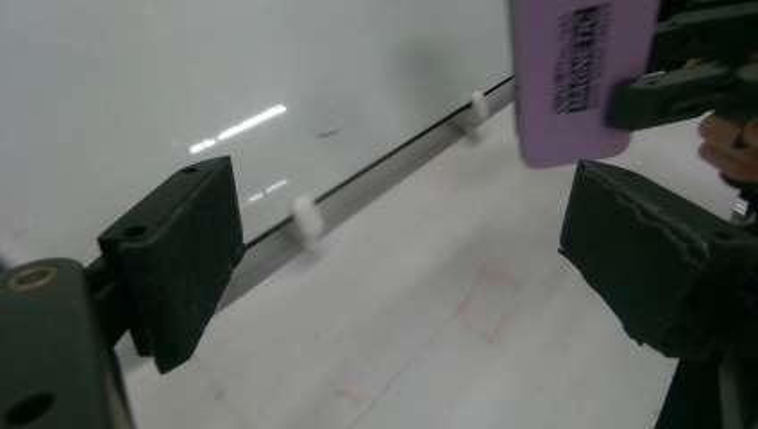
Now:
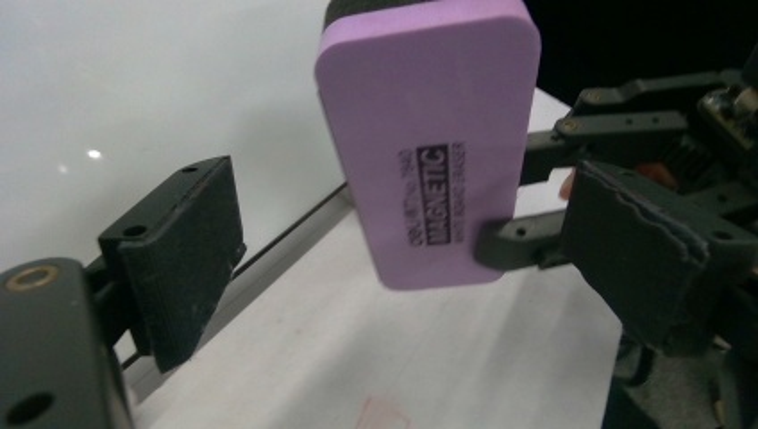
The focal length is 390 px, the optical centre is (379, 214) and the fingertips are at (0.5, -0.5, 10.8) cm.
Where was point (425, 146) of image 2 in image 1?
[581, 9]
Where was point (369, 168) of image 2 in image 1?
[533, 35]
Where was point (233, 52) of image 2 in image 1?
out of view
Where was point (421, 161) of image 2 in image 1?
[575, 24]
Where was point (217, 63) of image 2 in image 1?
out of view
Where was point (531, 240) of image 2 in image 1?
[661, 87]
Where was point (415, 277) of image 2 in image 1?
[552, 151]
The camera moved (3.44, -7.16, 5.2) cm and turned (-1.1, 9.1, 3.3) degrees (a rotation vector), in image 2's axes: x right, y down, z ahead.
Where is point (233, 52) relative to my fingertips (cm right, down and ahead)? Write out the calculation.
Match in image 1: out of view, so can't triangulate
Estimated depth ≈ 17.7 cm
Right of the camera = (x − centre x) × depth ÷ focal length = (233 − 379) × 17.7 ÷ 390 = -6.6 cm
Down from the camera = (y − centre y) × depth ÷ focal length = (52 − 214) × 17.7 ÷ 390 = -7.4 cm
From the fingertips = (right, down, depth) − fingertips = (-6.6, -7.4, 17.7) − (0.5, -0.5, 10.8) = (-7.1, -6.9, 6.9) cm
Between the fingers? no
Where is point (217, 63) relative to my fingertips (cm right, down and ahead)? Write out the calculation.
Match in image 1: out of view, so can't triangulate
Estimated depth ≈ 17.2 cm
Right of the camera = (x − centre x) × depth ÷ focal length = (217 − 379) × 17.2 ÷ 390 = -7.1 cm
Down from the camera = (y − centre y) × depth ÷ focal length = (63 − 214) × 17.2 ÷ 390 = -6.7 cm
From the fingertips = (right, down, depth) − fingertips = (-7.1, -6.7, 17.2) − (0.5, -0.5, 10.8) = (-7.6, -6.2, 6.4) cm
Between the fingers? no
